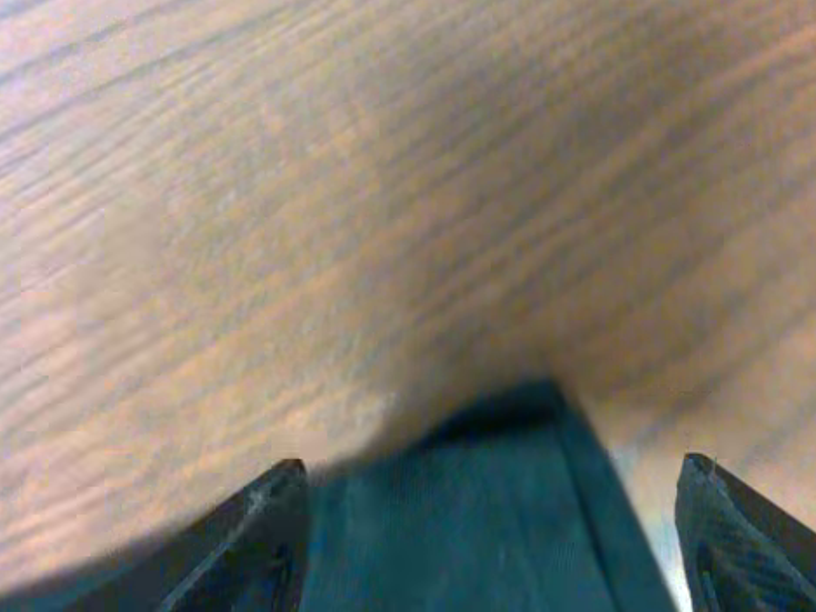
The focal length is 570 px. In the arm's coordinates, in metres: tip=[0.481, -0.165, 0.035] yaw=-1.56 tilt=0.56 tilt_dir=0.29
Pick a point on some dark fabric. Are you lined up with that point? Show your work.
Dark fabric: at (484, 524)
Going straight down, the gripper lands at: (517, 461)
Gap right in the image ≈ -0.008 m
Gap up in the image ≈ -0.015 m
Image right, in the arm's axes = (cos(yaw), sin(yaw)) = (cos(-1.56), sin(-1.56)) = (0.011, -1.000)
Image up, in the arm's axes = (-sin(yaw), cos(yaw)) = (1.000, 0.011)
Move = gap right × image right + gap up × image up = -0.008 × (0.011, -1.000) + (-0.015) × (1.000, 0.011) = (-0.015, 0.008) m
Target = tip + move = (0.481, -0.165) + (-0.015, 0.008) = (0.466, -0.157) m
Distance to move = √((-0.015)² + 0.008²) = 0.017 m
Lined up (within 0.02 m)? 0.017 < 0.02, so yes
